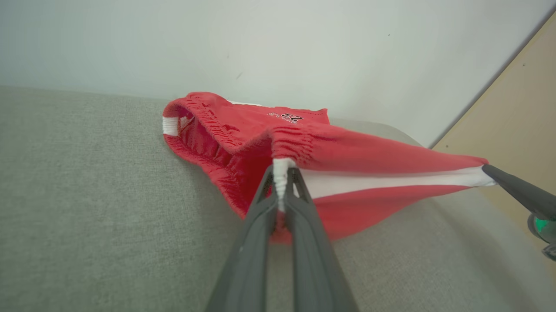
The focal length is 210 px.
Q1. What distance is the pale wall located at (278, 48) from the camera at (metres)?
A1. Roughly 0.469 m

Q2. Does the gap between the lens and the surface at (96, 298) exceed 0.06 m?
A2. Yes

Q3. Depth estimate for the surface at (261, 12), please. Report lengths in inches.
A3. Roughly 16.2 in

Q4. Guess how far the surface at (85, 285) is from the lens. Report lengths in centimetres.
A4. Roughly 10.4 cm

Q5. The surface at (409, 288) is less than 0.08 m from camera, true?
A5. No

